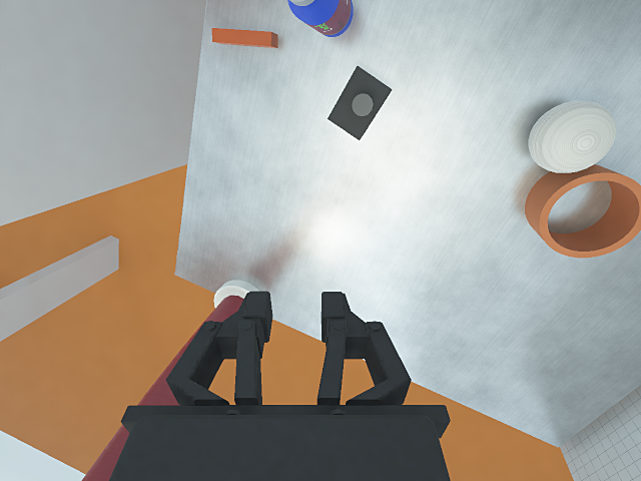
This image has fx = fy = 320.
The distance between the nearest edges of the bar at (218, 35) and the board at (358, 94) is 9.2 cm.
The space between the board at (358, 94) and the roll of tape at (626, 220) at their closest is 19.5 cm.
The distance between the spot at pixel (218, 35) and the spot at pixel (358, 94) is 17.2 cm.
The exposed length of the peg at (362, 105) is 1.1 cm.
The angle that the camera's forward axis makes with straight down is 29°.
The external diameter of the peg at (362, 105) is 2.3 cm.
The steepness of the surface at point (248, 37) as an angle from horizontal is 0°.
